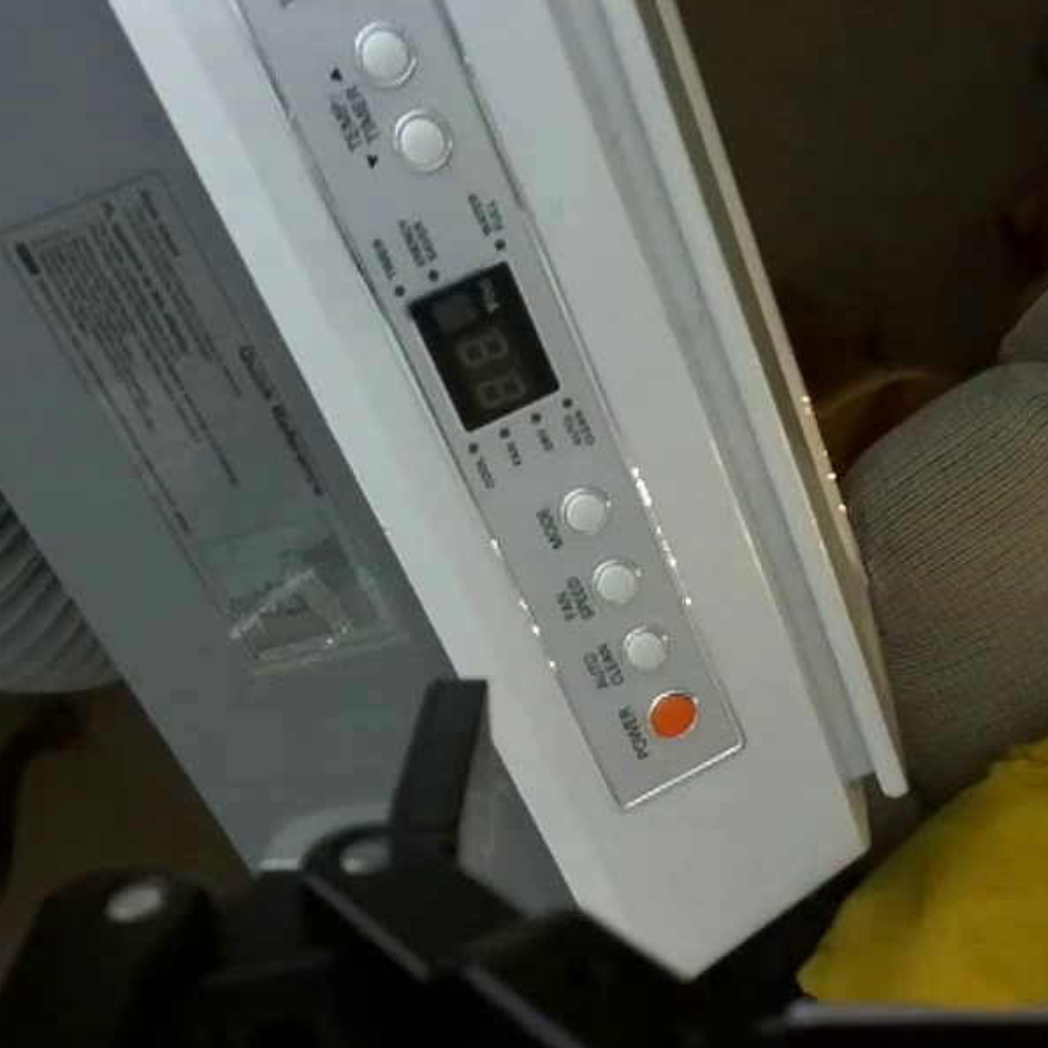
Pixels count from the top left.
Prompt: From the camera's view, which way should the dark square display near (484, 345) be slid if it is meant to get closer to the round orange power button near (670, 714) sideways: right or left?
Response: right

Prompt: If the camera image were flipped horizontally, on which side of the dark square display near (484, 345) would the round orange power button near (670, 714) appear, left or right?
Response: left

